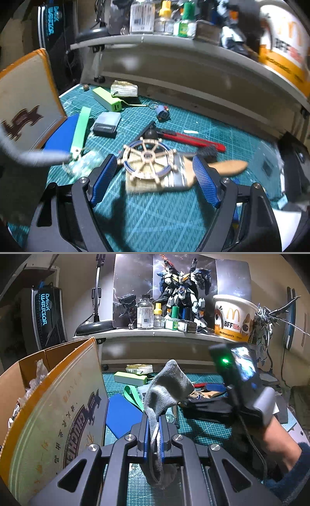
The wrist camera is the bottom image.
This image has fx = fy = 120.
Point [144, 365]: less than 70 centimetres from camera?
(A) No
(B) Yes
B
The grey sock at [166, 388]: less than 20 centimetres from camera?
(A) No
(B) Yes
B
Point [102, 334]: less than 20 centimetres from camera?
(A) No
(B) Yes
A
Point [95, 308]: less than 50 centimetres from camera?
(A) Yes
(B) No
A
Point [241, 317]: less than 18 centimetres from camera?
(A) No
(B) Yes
A
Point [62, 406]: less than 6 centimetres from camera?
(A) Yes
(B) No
B
